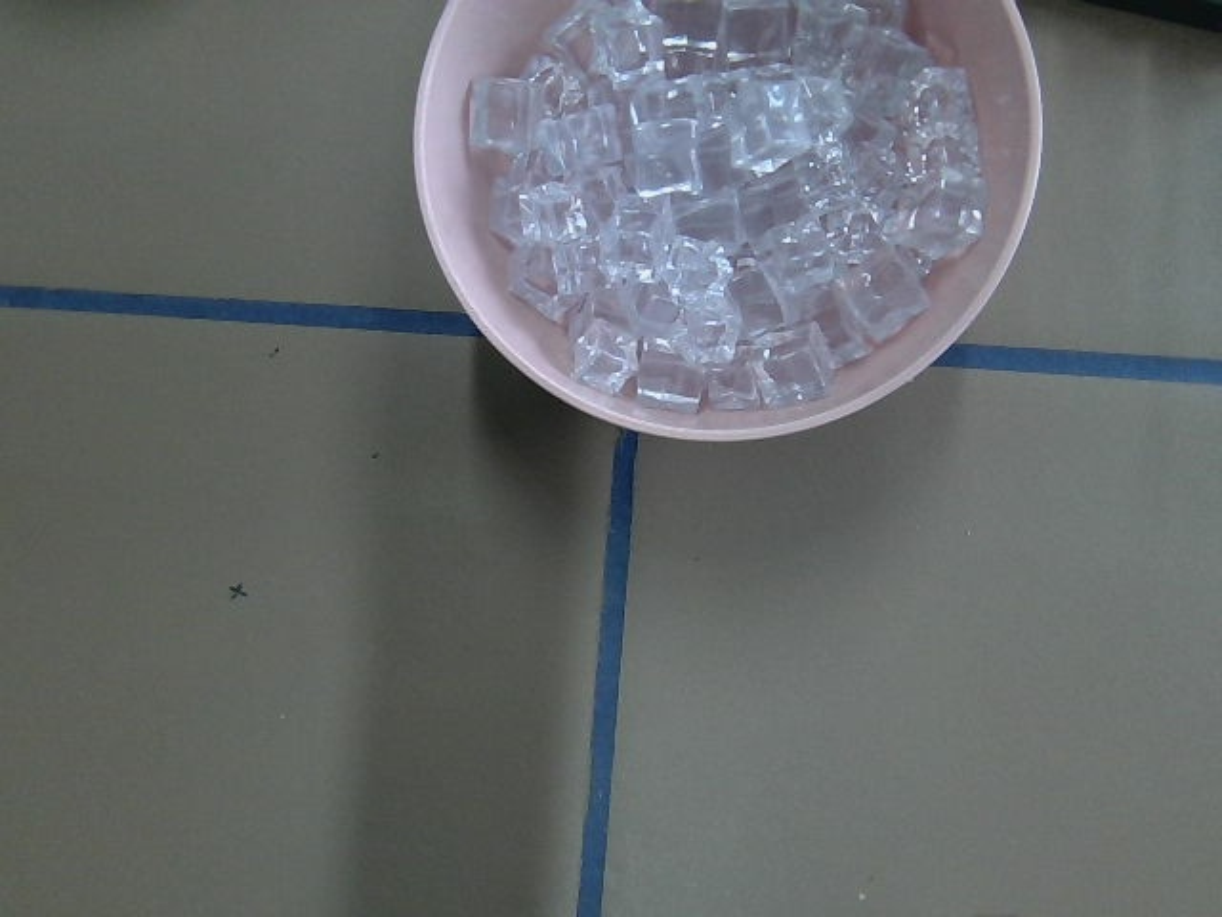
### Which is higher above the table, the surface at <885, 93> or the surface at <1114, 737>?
The surface at <885, 93>

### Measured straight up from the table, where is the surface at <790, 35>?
64 mm

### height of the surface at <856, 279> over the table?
60 mm

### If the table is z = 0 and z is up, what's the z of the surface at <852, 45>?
67 mm

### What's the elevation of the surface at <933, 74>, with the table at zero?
68 mm

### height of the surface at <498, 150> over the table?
62 mm

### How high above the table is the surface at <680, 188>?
65 mm

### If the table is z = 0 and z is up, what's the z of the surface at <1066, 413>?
0 mm

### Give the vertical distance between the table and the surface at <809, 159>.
64 mm

